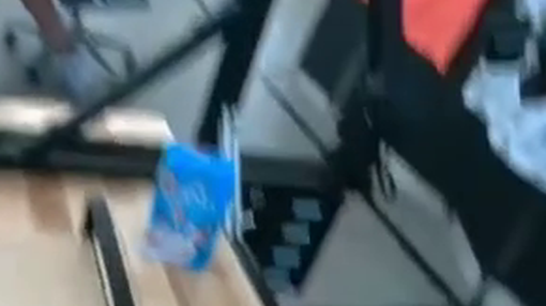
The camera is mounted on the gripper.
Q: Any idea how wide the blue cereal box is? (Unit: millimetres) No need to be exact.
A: Around 77 millimeters, I'd say.
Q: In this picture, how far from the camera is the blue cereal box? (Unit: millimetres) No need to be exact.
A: Its depth is about 599 millimeters.
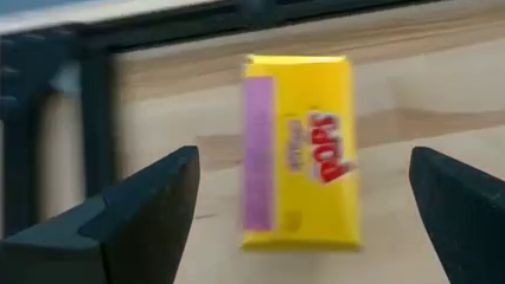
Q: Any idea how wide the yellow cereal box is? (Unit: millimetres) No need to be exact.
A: Around 39 millimeters, I'd say.
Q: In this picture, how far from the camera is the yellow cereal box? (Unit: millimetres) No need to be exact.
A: Its depth is about 137 millimeters.
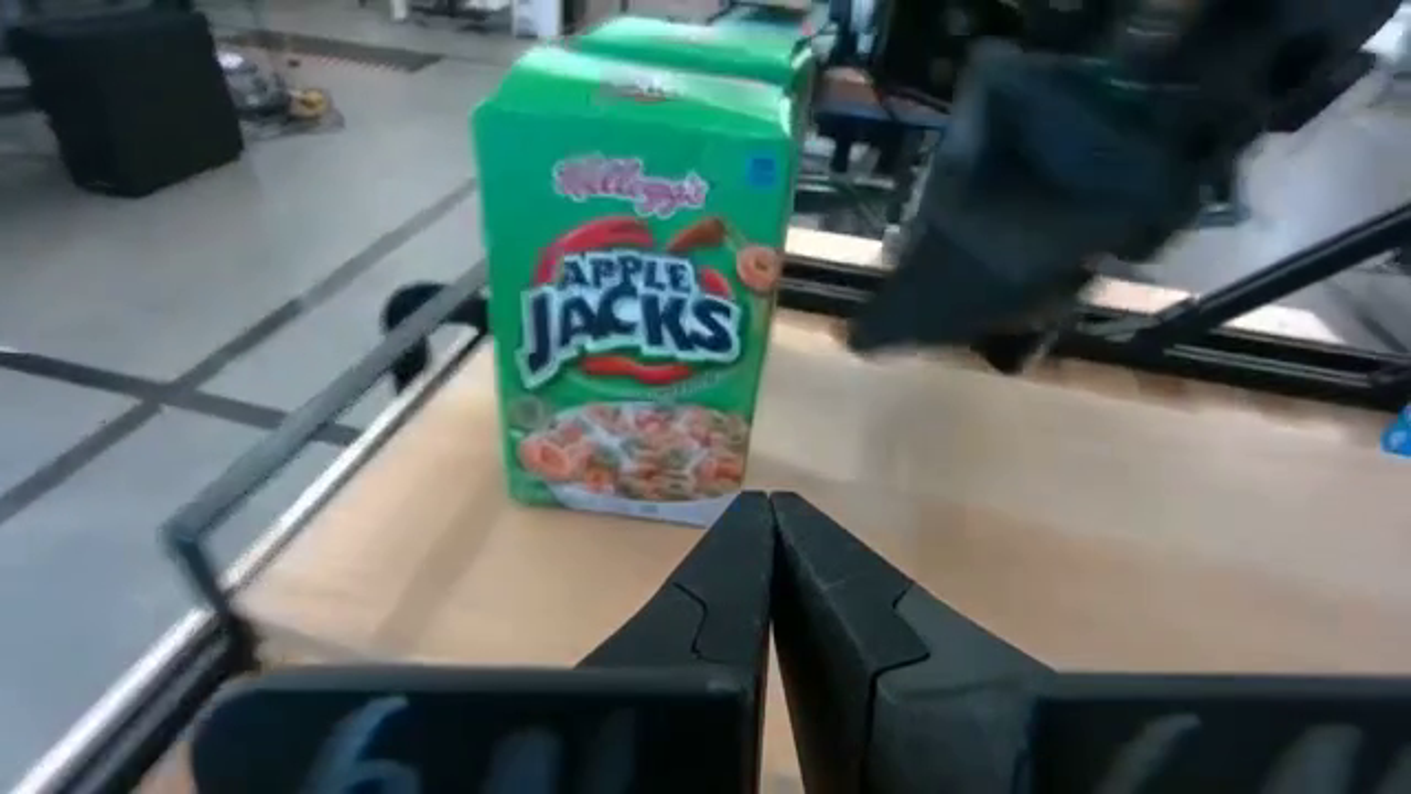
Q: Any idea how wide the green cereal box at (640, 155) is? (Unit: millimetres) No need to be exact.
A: Around 78 millimeters, I'd say.
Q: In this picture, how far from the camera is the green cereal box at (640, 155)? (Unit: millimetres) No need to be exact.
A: Its depth is about 172 millimeters.
